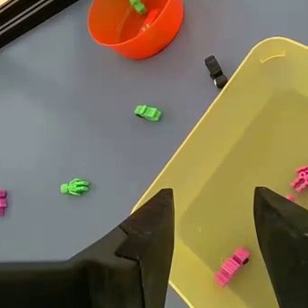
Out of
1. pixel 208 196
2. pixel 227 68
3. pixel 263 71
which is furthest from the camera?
pixel 227 68

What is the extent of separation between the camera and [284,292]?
0.077m

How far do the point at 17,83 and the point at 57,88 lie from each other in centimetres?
10.3

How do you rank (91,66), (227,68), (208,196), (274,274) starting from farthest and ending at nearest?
(91,66) > (227,68) > (208,196) > (274,274)

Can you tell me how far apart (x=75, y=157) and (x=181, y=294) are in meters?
0.234

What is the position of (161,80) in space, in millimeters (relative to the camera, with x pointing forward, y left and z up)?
(334, -10, 84)

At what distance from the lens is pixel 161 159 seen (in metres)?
0.303

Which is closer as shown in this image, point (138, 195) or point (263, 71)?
point (263, 71)

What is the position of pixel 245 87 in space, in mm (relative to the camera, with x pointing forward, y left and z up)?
(225, -73, 53)

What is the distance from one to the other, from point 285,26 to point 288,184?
0.157 m

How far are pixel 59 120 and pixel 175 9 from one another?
8.19 inches

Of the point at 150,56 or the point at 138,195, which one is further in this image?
the point at 150,56

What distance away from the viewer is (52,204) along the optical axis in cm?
36.8

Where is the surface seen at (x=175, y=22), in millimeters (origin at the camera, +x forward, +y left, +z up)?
(327, -24, 148)

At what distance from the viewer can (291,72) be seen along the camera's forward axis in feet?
0.734

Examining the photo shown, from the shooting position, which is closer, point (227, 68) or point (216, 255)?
point (216, 255)

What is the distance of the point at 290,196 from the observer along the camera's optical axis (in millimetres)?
223

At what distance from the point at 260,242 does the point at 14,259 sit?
1.189 ft

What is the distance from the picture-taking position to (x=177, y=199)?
0.252 m

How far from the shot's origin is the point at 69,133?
39.0 cm

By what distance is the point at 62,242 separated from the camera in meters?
0.343

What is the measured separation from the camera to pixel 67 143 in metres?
0.387

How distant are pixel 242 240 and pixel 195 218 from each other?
0.047 meters
